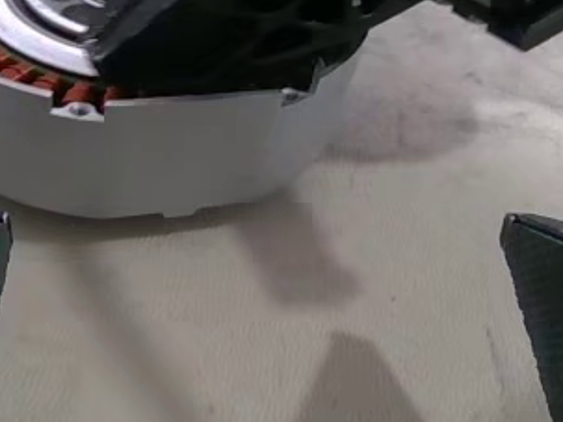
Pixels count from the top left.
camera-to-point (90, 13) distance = 4.7 inches
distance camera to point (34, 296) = 4.5 inches
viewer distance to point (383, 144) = 6.5 inches
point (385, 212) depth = 5.9 inches
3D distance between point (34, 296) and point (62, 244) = 0.5 inches
